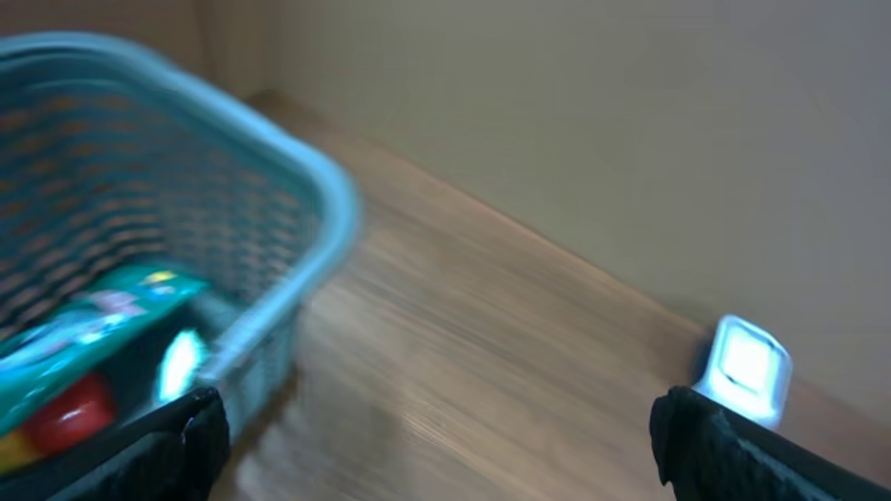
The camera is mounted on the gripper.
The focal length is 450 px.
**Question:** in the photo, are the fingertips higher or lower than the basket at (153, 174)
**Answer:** lower

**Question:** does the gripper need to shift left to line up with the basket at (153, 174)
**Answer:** yes

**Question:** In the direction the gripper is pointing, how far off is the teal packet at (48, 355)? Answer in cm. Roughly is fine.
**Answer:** 21 cm

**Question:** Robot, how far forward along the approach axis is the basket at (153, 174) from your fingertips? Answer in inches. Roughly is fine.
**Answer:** 13 in

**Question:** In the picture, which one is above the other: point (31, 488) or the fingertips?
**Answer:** the fingertips

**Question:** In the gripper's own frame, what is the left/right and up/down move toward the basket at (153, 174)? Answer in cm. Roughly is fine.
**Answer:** left: 27 cm and down: 5 cm

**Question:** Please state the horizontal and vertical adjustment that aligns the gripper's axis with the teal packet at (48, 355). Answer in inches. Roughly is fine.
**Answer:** left: 13 in and down: 6 in

